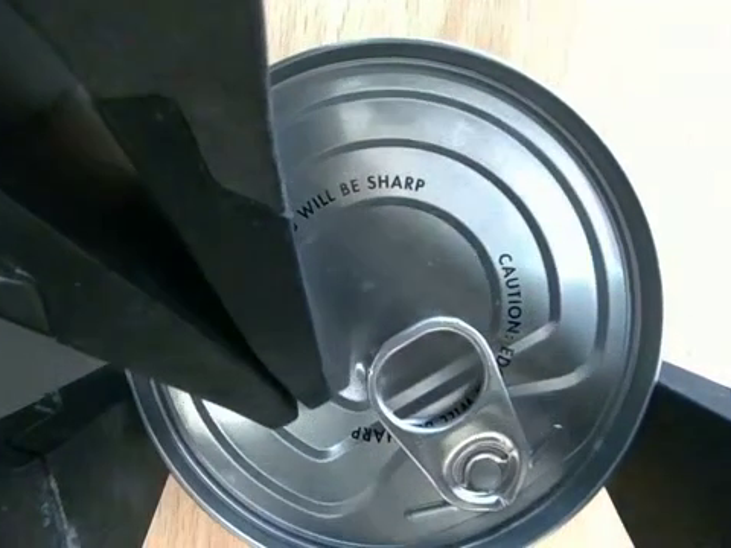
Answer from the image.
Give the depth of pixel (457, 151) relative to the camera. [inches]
Estimated at 3.3 inches.
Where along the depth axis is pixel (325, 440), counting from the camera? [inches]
I'd say 3.3 inches.
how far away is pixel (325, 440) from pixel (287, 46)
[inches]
My estimate is 3.8 inches.
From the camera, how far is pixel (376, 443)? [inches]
Depth: 3.3 inches.
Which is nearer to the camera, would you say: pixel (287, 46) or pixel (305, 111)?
Pixel (305, 111) is closer to the camera.
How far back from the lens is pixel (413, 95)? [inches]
Depth: 3.3 inches.
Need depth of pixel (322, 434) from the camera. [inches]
That's 3.3 inches.
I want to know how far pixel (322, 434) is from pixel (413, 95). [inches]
About 2.4 inches.
